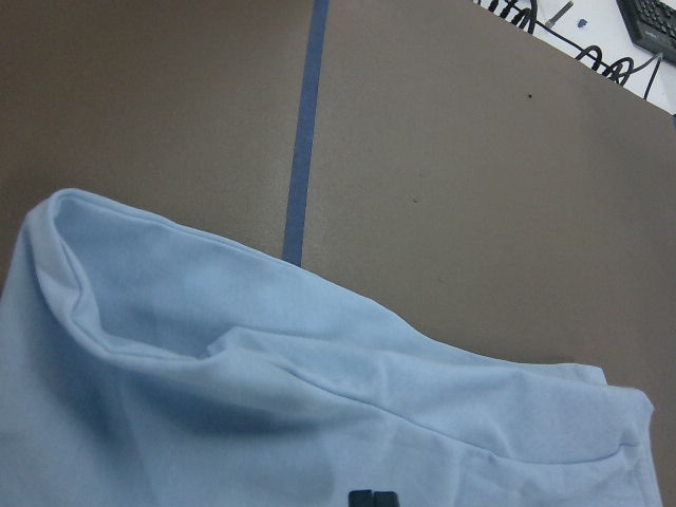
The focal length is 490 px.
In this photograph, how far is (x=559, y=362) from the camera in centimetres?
28.2

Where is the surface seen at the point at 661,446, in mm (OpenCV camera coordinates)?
(194, 114, 294)

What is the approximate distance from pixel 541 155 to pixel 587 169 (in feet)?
0.156

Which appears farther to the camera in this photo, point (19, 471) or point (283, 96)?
point (283, 96)

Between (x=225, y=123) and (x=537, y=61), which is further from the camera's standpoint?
(x=537, y=61)

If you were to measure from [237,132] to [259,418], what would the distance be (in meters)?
0.136

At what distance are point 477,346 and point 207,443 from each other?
14.5 cm

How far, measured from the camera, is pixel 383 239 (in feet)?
0.851

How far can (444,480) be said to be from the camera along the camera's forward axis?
0.220m

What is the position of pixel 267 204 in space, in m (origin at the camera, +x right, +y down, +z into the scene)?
(-0.034, -0.025, 0.236)

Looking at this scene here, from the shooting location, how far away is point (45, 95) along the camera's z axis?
0.684 feet

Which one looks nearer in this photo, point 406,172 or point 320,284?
point 320,284

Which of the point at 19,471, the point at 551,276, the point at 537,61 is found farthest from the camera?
the point at 537,61

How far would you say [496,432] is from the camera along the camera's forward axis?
24.1 centimetres

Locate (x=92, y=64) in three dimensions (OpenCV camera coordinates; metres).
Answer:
(-0.112, -0.087, 0.223)

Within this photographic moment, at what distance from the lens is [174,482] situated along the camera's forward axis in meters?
0.177

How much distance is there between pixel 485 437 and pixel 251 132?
189mm

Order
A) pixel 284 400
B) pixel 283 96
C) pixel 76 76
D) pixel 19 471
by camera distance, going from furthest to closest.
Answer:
pixel 283 96 > pixel 76 76 > pixel 284 400 > pixel 19 471

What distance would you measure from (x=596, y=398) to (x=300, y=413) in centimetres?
18.1

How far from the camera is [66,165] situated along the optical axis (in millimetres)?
201

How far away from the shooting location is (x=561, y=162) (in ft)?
1.173

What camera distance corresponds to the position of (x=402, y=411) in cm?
22.1

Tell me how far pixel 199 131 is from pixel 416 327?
0.143 m
